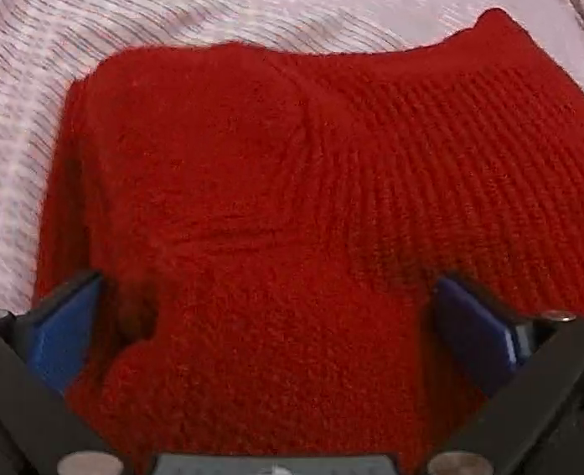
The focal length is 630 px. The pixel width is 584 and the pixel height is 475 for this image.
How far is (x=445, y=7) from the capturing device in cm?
62.2

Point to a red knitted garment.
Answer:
(344, 214)

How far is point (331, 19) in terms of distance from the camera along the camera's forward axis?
0.438 meters

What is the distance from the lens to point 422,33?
1.763ft

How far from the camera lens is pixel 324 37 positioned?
0.424m

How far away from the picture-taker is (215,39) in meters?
0.363

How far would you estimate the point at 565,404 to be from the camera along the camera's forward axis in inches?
3.18

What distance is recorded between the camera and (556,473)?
6.2 cm
